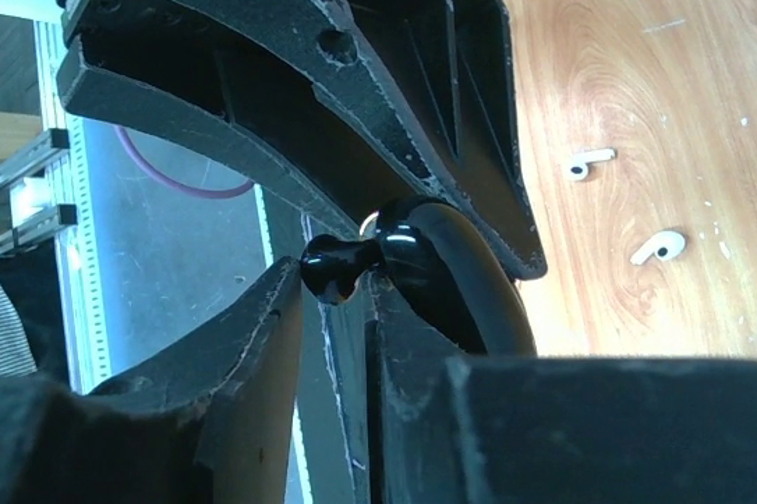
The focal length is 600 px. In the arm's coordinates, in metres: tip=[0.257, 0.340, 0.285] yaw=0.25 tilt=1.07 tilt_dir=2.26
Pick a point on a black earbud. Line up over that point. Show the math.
Black earbud: at (331, 266)
Spot straight below the gripper: (626, 241)
Offset right in the picture ≈ 0.008 m (measured parallel to the ground, though from here the point appears left of the landing spot)
Offset up in the picture ≈ 0.002 m
Picture right, in the arm's axes = (cos(yaw), sin(yaw)) = (cos(0.25), sin(0.25)) = (0.969, 0.247)
Picture up, in the arm's axes = (-sin(yaw), cos(yaw)) = (-0.247, 0.969)
Move = offset right * picture right + offset up * picture up = 0.008 * (0.969, 0.247) + 0.002 * (-0.247, 0.969) = (0.007, 0.004) m
New position = tip + move = (0.257, 0.340) + (0.007, 0.004) = (0.264, 0.344) m
Length of the move = sqrt(0.007^2 + 0.004^2) = 0.008 m
Lined up already (within 0.02 m)? 0.008 < 0.02, so yes
